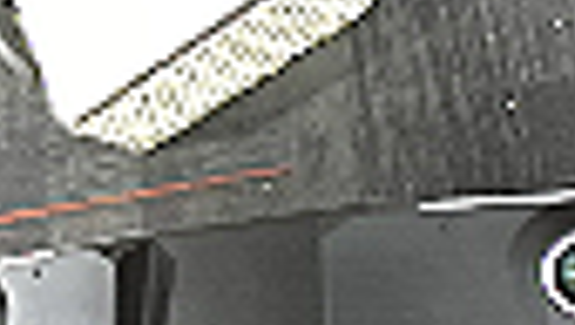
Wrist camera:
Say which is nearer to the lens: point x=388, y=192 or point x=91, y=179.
Point x=388, y=192

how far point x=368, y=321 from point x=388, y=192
Approx. 30.5 centimetres

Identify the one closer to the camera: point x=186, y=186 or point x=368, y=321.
Point x=368, y=321

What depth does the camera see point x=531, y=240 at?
Approx. 39.1 centimetres

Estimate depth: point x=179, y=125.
Approx. 79.7 centimetres

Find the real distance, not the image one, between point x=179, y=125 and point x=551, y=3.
Approx. 46.7 centimetres

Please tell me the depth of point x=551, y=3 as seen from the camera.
Approx. 67.6 centimetres

